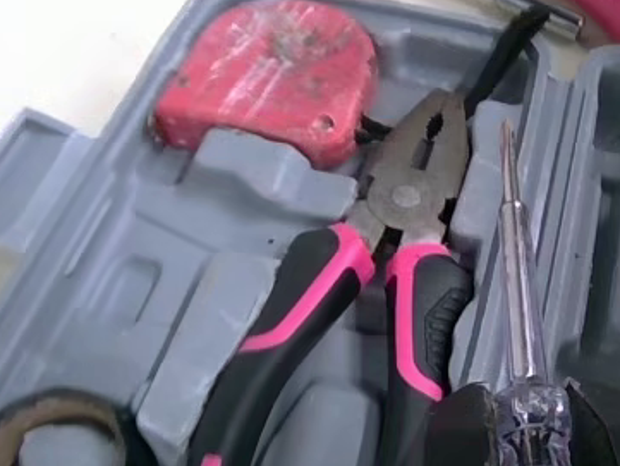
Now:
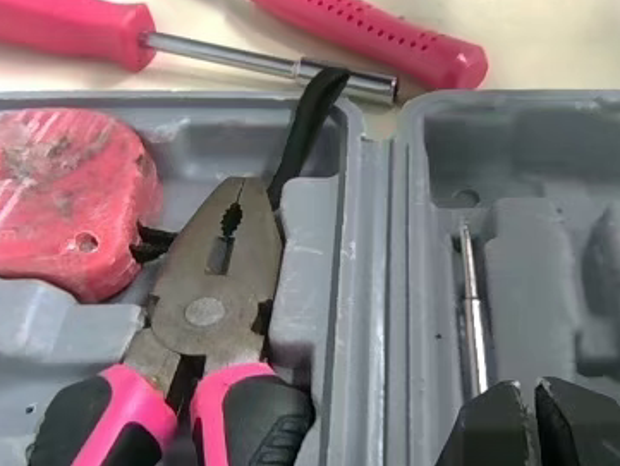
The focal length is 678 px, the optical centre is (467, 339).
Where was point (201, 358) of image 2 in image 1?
[399, 232]
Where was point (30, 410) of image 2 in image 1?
[271, 241]
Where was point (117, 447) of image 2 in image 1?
[338, 283]
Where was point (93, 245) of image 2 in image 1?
[330, 125]
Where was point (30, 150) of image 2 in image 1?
[290, 35]
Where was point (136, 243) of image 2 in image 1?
[358, 128]
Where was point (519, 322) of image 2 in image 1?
out of view
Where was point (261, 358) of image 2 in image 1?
[443, 242]
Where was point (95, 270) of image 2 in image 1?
[328, 146]
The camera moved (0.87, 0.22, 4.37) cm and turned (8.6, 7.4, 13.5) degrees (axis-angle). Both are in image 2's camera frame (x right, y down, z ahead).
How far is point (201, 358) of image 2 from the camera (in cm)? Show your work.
Match in image 1: (399, 232)
Lens distortion: small
With the camera's turn undone = (399, 232) rotated by (-8.6, -7.4, -13.5) degrees = (299, 362)
Shift in x = 299 - 201 = 98 px
Pixels from centre = 299 - 467 = -168 px
Depth = (focal length × move right - pixels from centre × move ahead) / shift = (678 × 0.87 - (-168) × 4.37) / 98 = (589.86 - (-734.16)) / 98 = 1324.02 / 98 = 13.5 cm
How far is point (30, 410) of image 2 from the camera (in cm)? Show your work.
Match in image 1: (271, 241)
Lens distortion: small
With the camera's turn undone = (271, 241) rotated by (-8.6, -7.4, -13.5) degrees = (167, 401)
Shift in x = 167 - 30 = 137 px
Pixels from centre = 167 - 467 = -300 px
Depth = (focal length × move right - pixels from centre × move ahead) / shift = (678 × 0.87 - (-300) × 4.37) / 137 = (589.86 - (-1311)) / 137 = 1900.86 / 137 = 13.9 cm
